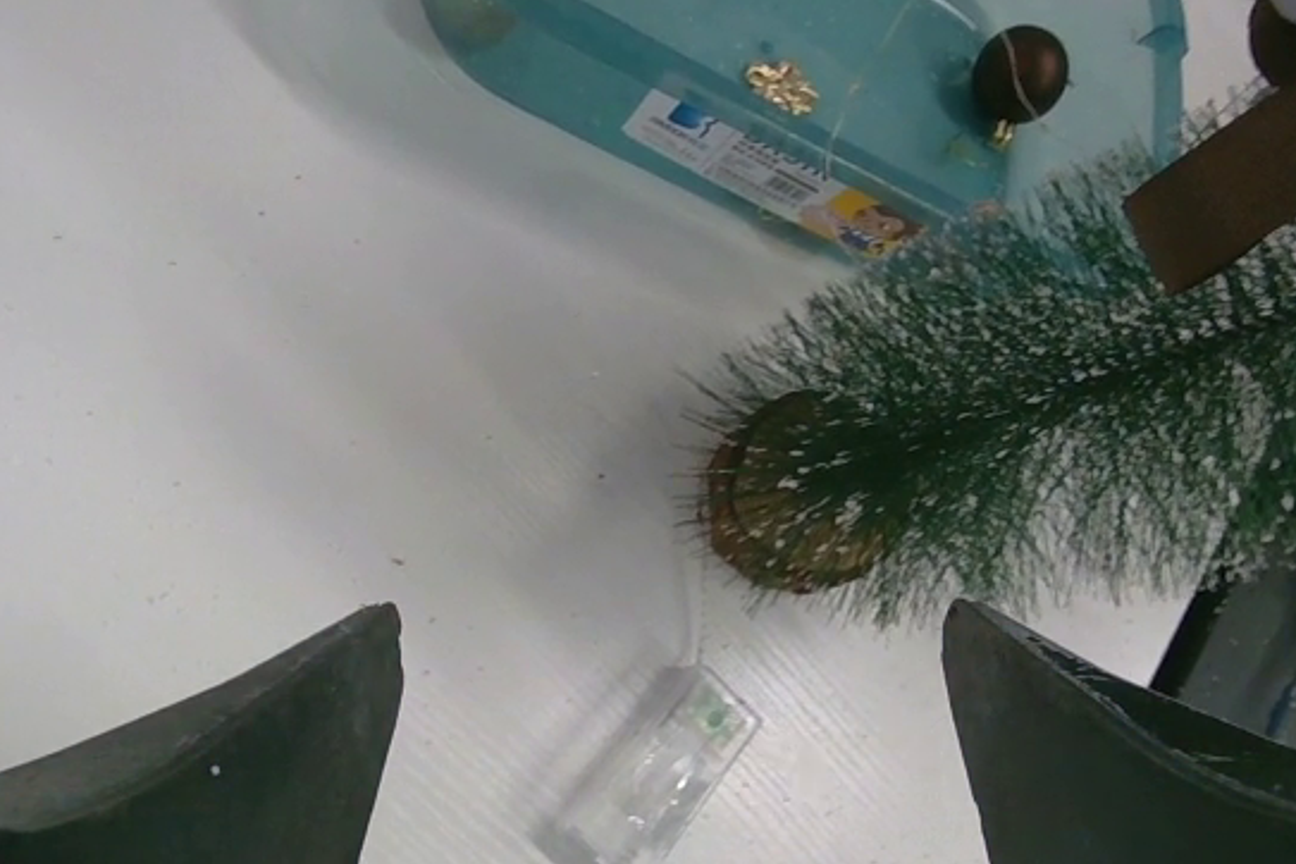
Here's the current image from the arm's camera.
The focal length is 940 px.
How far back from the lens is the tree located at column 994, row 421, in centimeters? 26.0
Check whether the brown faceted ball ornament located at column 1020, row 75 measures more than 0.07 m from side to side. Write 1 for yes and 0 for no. 0
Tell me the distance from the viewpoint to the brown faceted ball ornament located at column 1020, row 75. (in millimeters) 465
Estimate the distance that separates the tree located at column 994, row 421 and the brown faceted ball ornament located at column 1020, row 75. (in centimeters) 29.5
